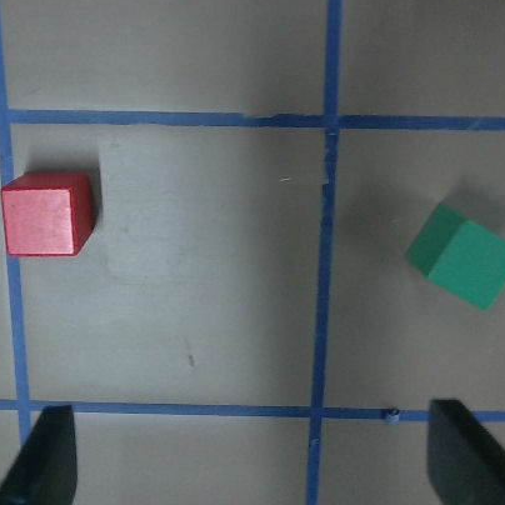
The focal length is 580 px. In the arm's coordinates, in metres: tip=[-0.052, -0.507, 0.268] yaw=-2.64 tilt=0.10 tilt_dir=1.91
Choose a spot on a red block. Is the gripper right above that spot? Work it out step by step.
Red block: pixel (46, 208)
Spot straight below the gripper: (226, 207)
Offset right in the image ≈ -0.119 m
Offset up in the image ≈ 0.013 m
Image right, in the arm's axes = (cos(yaw), sin(yaw)) = (cos(-2.64), sin(-2.64)) = (-0.877, -0.481)
Image up, in the arm's axes = (-sin(yaw), cos(yaw)) = (0.481, -0.877)
Move = offset right * image right + offset up * image up = -0.119 * (-0.877, -0.481) + 0.013 * (0.481, -0.877) = (0.111, 0.046) m
Goal = tip + move = (-0.052, -0.507) + (0.111, 0.046) = (0.059, -0.461) m
Distance to move = sqrt(0.111^2 + 0.046^2) = 0.120 m
Lined up (within 0.02 m)? 0.120 >= 0.02, so no
